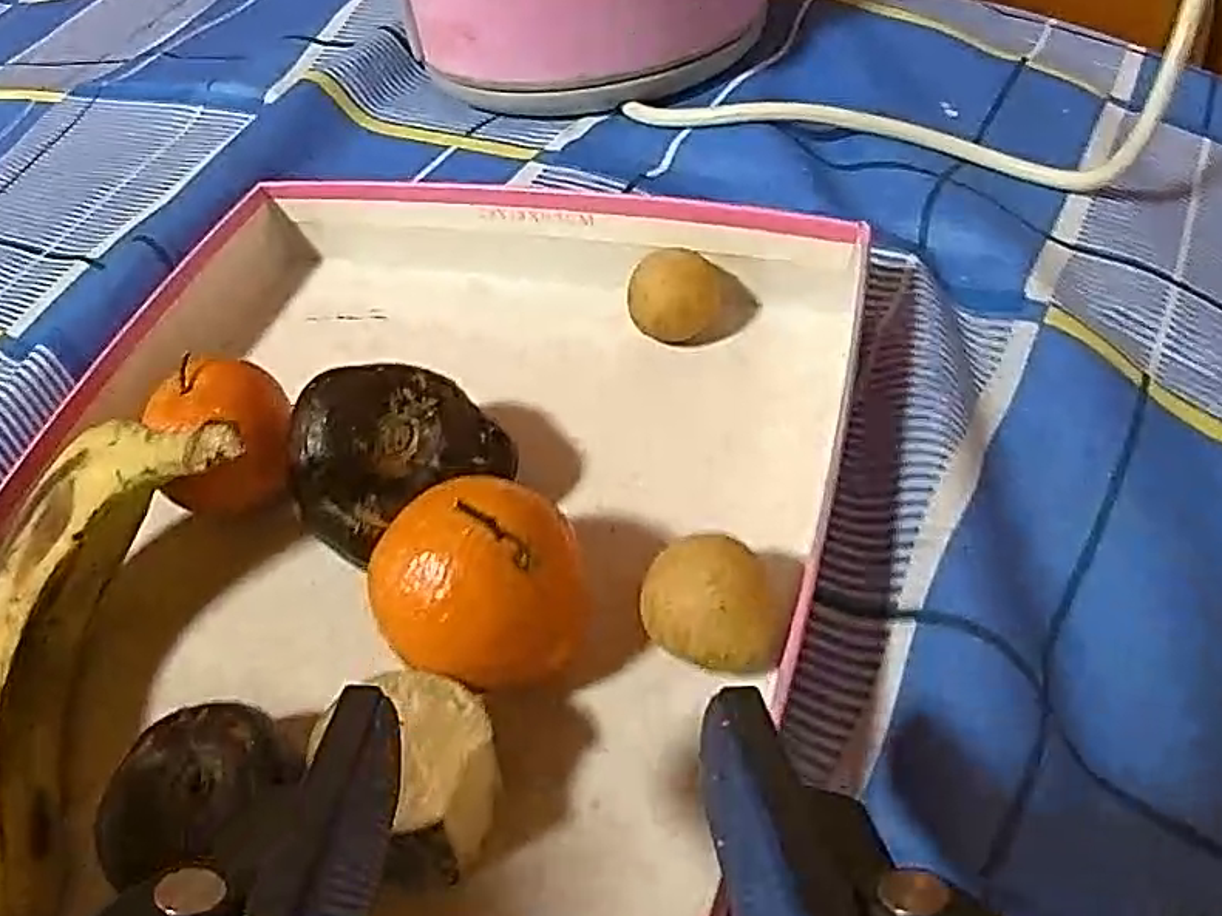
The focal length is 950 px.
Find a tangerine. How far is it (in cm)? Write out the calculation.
Pixel: (478, 575)
Edge pixels: (368, 582), (584, 582)
Apparent size = 584 - 368 = 216 px
Physical size ≈ 4.0 cm
Depth = focal length * physical size / apparent size = 950 * 4.0 / 216 = 17.6 cm
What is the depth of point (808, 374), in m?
0.230
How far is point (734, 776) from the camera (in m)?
0.101
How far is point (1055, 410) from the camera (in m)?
0.211
